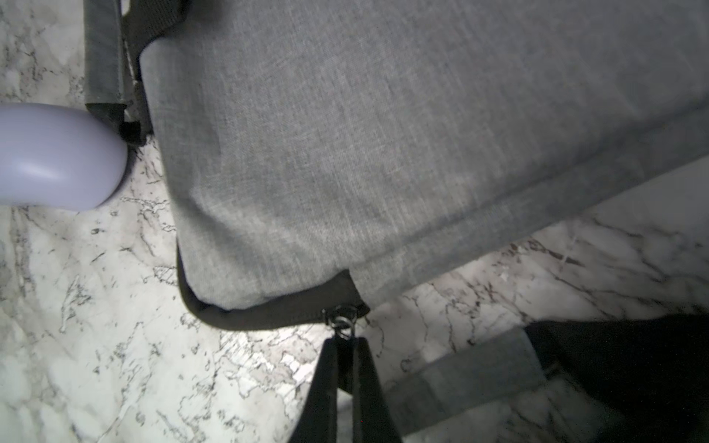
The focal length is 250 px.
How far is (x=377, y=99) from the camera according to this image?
9.9 centimetres

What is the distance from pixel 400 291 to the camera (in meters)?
0.102

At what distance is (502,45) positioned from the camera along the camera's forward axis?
0.302ft

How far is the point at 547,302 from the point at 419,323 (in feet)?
0.166

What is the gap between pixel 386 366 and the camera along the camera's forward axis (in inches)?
4.24

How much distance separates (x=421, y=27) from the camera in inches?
3.91

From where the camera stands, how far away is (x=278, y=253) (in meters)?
0.107

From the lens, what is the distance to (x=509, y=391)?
96 mm

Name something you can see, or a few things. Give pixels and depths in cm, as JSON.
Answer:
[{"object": "bag handle", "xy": [103, 57], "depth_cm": 14.1}]

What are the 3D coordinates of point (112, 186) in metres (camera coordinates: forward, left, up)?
(0.149, 0.142, 0.018)

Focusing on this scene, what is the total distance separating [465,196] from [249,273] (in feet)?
0.310

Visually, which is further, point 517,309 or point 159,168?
point 159,168

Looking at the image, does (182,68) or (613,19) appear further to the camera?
(182,68)

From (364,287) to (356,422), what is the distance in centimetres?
4.4

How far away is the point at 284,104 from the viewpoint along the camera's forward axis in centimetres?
10.9

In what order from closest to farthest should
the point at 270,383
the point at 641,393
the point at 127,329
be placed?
the point at 641,393
the point at 270,383
the point at 127,329

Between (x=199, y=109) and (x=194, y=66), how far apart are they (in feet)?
0.072

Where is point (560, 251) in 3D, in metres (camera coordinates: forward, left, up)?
(0.100, -0.086, -0.012)
